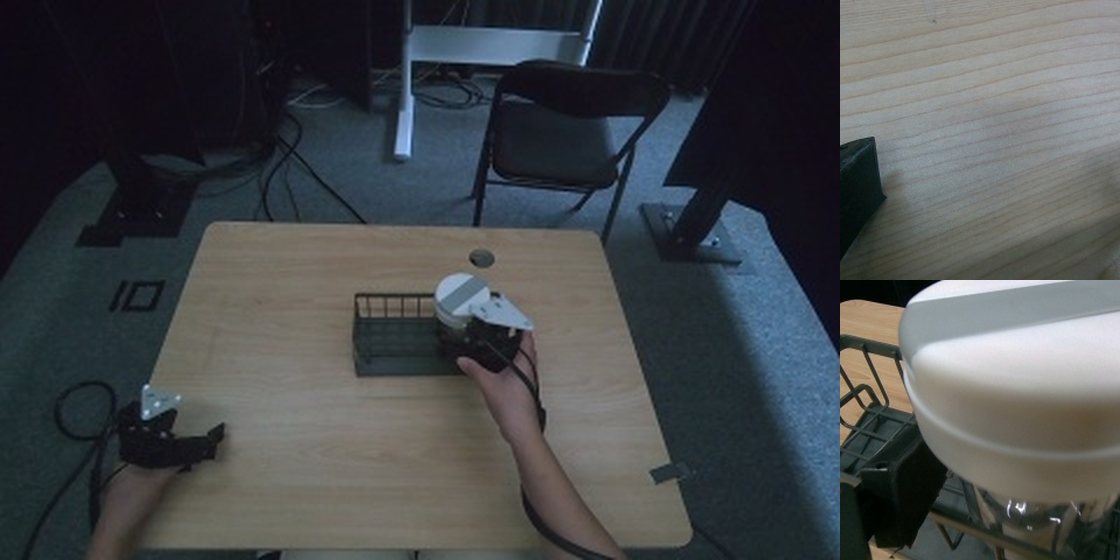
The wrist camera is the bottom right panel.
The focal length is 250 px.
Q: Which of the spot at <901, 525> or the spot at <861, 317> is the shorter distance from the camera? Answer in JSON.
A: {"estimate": "spot at <901, 525>"}
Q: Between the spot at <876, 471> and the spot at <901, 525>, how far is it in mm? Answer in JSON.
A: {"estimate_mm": 16}
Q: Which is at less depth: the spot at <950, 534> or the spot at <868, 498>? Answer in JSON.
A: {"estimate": "spot at <868, 498>"}
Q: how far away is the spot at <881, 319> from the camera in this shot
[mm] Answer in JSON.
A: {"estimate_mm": 472}
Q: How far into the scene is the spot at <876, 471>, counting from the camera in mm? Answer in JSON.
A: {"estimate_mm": 66}
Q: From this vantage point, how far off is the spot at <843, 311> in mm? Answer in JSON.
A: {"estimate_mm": 504}
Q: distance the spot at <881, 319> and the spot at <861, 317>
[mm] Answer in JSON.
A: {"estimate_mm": 36}
